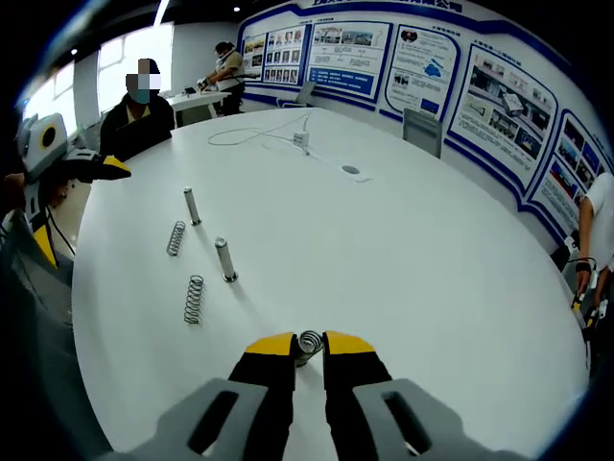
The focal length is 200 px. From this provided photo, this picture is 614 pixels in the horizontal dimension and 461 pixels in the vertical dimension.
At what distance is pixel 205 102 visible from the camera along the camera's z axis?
1599 mm

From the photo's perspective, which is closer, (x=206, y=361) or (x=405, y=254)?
(x=206, y=361)

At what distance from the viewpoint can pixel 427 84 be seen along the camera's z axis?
1283mm

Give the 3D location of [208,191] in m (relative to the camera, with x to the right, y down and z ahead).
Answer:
(-0.179, -0.081, 0.317)

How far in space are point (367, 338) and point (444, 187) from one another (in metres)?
0.518

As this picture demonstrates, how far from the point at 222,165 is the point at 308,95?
8.054 feet

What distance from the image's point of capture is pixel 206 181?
0.341 m

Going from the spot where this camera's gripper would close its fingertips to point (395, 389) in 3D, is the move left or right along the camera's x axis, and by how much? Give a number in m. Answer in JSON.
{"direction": "right", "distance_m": 0.023}

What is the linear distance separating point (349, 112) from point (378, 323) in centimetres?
256.7

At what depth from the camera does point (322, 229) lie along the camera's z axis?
284 mm

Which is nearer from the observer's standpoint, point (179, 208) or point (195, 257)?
point (195, 257)

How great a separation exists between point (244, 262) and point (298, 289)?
72mm

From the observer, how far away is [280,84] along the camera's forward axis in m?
2.661

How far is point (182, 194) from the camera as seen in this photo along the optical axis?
1.000 feet

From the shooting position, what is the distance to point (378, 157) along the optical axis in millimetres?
543

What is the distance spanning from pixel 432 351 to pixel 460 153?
2010 millimetres

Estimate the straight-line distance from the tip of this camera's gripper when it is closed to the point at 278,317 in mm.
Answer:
72

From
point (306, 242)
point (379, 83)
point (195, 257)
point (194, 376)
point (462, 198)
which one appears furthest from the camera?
point (379, 83)

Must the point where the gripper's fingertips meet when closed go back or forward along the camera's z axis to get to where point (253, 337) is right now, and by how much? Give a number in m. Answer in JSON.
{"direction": "forward", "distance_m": 0.042}

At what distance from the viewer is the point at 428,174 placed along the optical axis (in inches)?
21.02

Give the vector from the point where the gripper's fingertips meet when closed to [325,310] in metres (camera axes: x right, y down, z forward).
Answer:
(0.012, 0.013, 0.072)

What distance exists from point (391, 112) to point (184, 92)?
3390 millimetres

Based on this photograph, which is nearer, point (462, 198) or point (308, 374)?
point (308, 374)

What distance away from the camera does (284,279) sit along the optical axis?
0.718ft

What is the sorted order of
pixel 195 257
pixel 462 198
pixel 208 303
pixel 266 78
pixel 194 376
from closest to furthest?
pixel 194 376 → pixel 208 303 → pixel 195 257 → pixel 462 198 → pixel 266 78

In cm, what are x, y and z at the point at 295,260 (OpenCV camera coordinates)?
(-1.8, 2.8, 23.9)

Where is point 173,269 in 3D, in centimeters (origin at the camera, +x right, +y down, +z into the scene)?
(-16.6, 3.9, 20.2)
